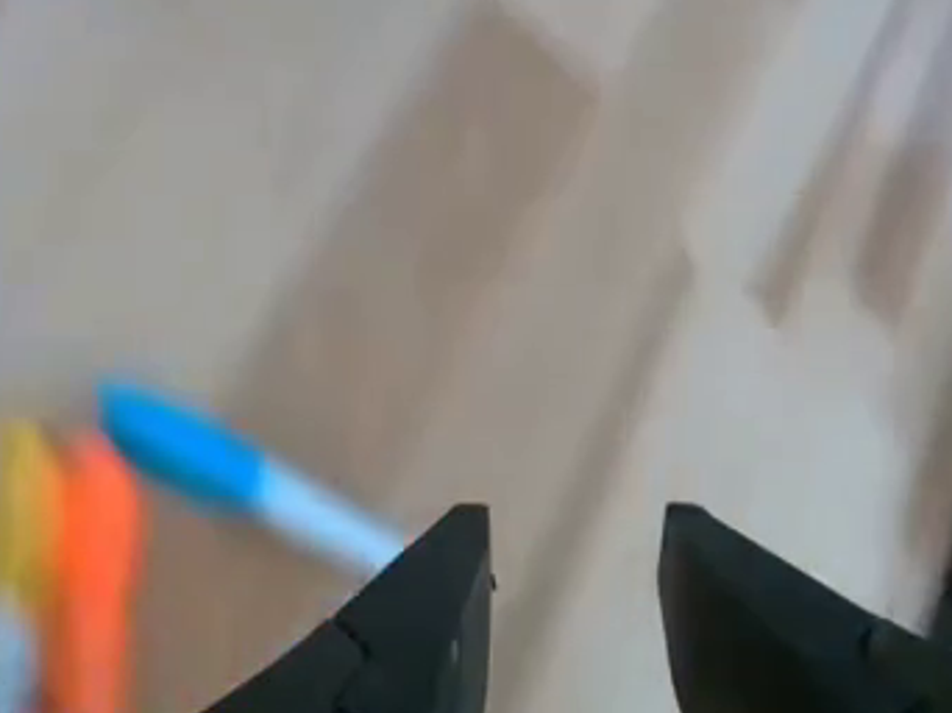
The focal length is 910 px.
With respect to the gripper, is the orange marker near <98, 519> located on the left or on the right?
Left.
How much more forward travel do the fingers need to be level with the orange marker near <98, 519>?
Approximately 6.9 centimetres.
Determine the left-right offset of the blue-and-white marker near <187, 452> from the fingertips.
7.8 centimetres left.
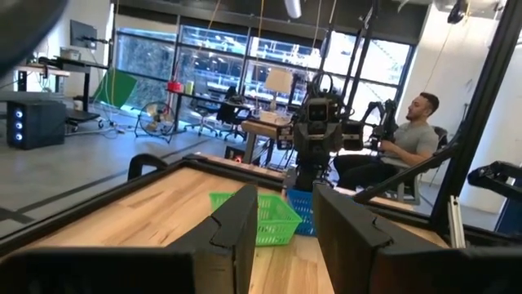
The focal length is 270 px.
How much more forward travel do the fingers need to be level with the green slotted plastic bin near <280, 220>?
Approximately 30.3 centimetres.
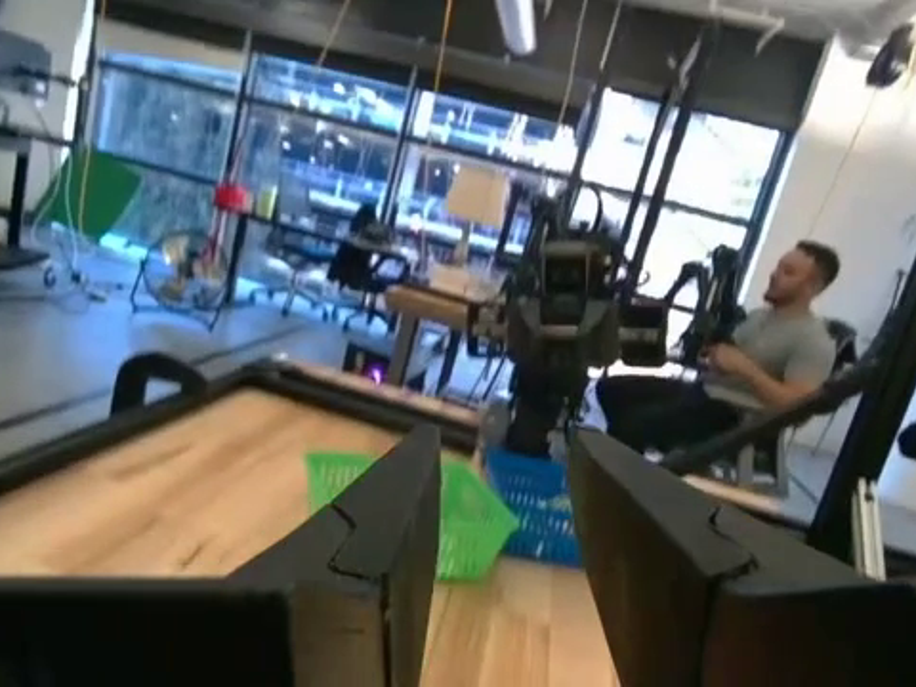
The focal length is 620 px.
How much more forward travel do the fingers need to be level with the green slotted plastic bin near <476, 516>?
Approximately 33.5 centimetres.
